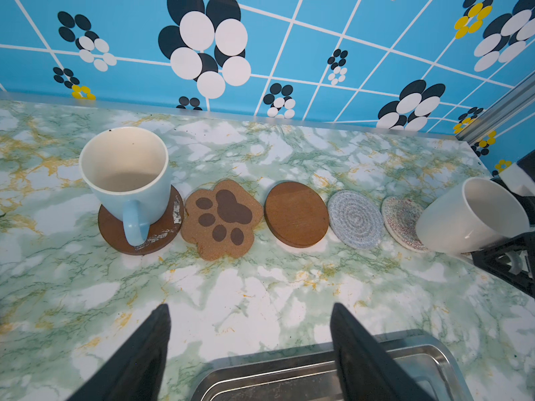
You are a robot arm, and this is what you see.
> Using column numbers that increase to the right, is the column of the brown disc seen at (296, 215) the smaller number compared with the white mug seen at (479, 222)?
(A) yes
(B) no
(A) yes
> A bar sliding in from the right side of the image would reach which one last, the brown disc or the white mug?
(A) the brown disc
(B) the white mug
(A) the brown disc
